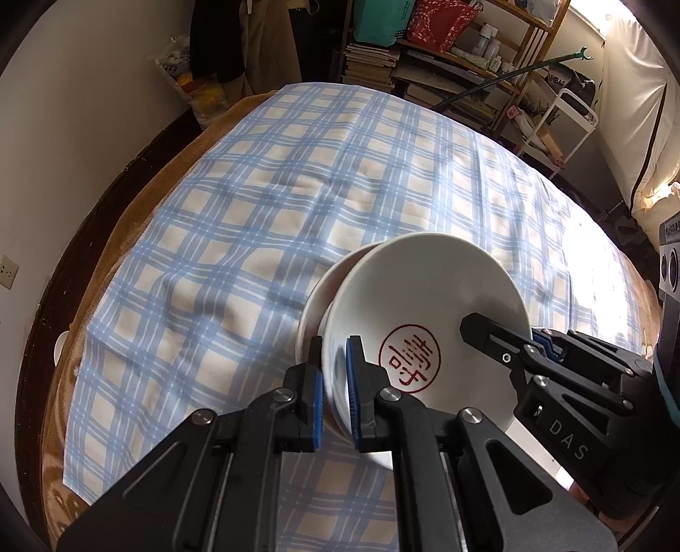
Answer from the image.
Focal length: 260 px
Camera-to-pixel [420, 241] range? 4.8 inches
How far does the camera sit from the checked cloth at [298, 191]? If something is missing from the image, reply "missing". 10.0 inches
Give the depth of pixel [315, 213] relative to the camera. 9.5 inches
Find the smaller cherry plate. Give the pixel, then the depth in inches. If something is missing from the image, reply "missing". missing
